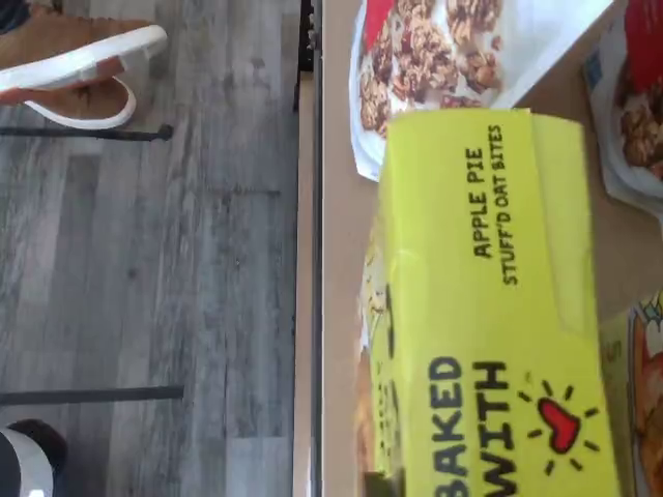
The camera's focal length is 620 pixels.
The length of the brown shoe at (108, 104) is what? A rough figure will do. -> 0.16 meters.
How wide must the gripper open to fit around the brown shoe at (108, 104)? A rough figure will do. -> 0.07 meters.
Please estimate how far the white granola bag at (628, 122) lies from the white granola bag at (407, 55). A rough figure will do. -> 0.13 meters.
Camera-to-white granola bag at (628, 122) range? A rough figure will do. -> 0.30 meters.
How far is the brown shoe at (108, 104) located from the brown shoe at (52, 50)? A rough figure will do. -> 0.13 meters.
